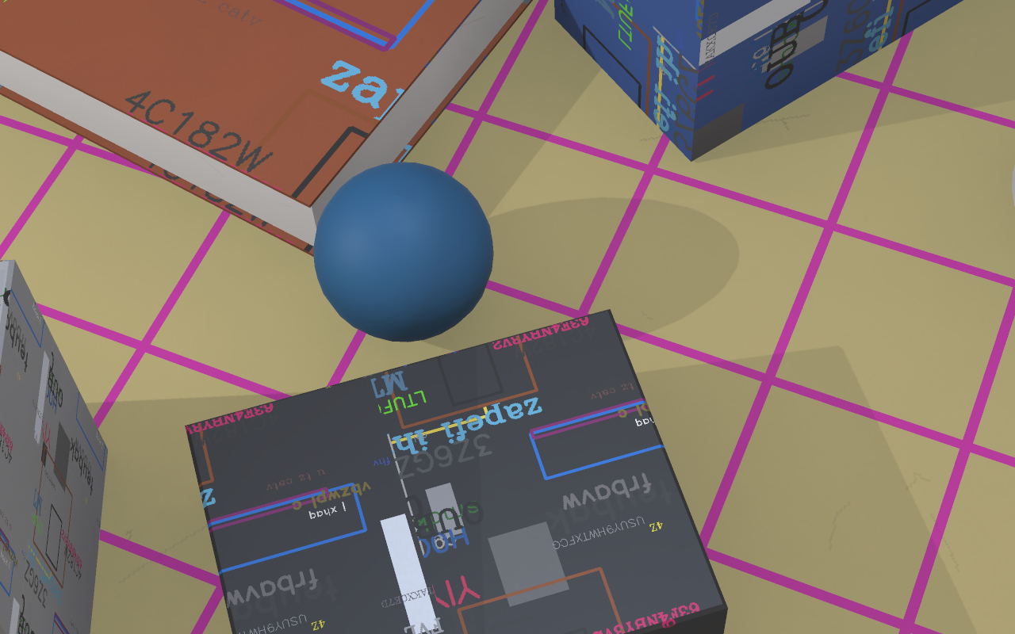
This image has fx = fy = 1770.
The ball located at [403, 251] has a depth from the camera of 14.6 in.
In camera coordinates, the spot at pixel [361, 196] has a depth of 14.9 in.
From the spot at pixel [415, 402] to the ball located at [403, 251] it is 1.3 in.
